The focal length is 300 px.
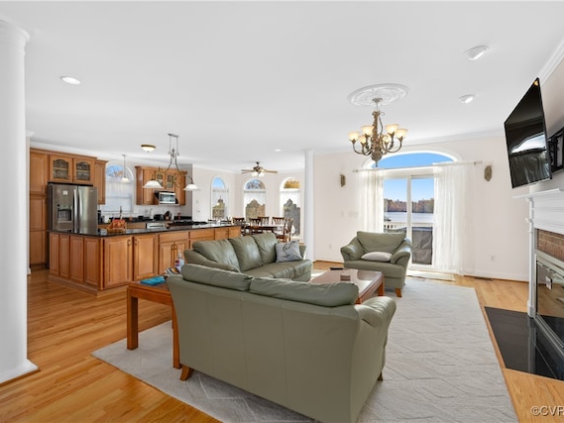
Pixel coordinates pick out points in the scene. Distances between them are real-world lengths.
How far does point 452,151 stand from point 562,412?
4851 mm

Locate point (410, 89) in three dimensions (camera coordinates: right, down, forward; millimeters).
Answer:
(1492, -1415, 3506)

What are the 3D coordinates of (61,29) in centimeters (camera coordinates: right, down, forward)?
(-172, -143, 230)

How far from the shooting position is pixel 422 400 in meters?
2.13

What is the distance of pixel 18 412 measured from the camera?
1917 mm

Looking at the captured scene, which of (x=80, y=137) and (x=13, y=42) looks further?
(x=80, y=137)

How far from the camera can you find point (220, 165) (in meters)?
9.91

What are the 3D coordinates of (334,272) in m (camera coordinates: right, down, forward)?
(0.71, 0.83, 4.06)

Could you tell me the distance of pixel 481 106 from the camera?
4.15 meters

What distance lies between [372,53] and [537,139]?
1.72 meters

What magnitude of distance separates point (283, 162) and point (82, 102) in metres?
6.09

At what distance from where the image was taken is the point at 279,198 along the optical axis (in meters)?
11.1

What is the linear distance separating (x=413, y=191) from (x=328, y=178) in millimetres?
1933

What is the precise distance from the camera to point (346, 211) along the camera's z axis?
710 cm

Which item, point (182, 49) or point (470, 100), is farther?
point (470, 100)

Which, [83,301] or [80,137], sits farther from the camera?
[80,137]

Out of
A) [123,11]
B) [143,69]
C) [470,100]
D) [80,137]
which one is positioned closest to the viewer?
[123,11]

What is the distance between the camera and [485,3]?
2.06 m

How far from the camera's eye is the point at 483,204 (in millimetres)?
5688

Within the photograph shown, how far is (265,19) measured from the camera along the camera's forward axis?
2.20 m

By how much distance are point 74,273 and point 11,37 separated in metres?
3.59

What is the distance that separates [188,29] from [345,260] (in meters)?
4.04

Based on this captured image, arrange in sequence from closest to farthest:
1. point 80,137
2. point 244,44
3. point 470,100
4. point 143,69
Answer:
1. point 244,44
2. point 143,69
3. point 470,100
4. point 80,137
